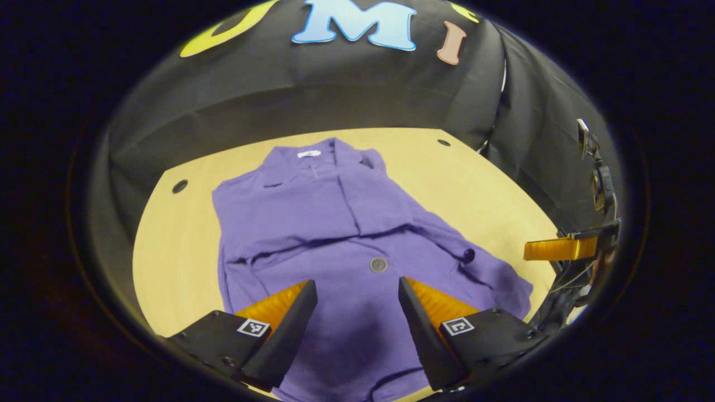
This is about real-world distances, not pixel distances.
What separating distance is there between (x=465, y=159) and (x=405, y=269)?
493mm

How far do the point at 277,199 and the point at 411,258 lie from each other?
21.9 cm

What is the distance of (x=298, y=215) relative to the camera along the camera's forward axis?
0.763 feet

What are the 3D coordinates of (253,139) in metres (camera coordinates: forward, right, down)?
(0.467, -0.335, -0.237)

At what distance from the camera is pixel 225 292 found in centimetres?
15.3

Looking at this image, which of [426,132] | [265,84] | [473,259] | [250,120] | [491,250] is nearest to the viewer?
[473,259]

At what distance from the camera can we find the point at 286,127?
484 millimetres

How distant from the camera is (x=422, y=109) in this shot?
57.6cm

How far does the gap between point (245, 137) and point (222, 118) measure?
114 mm

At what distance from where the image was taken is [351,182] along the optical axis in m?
0.29

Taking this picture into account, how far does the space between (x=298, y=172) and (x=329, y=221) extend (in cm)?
18.0

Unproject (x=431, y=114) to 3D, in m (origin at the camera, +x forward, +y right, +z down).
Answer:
(0.607, 0.305, -0.424)

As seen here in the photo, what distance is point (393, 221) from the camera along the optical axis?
0.24 metres

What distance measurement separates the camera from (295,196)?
265 mm

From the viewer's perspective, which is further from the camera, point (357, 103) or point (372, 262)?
point (357, 103)

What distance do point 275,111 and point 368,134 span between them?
313 millimetres

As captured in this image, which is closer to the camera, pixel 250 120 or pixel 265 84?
pixel 265 84

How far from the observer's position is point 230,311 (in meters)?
0.14

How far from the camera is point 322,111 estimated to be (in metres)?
0.49

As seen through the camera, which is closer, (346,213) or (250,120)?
(346,213)

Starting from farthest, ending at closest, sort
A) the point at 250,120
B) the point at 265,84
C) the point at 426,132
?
the point at 426,132, the point at 250,120, the point at 265,84

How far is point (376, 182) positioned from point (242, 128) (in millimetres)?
464

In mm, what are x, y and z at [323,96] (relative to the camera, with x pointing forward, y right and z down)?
(438, -104, -371)
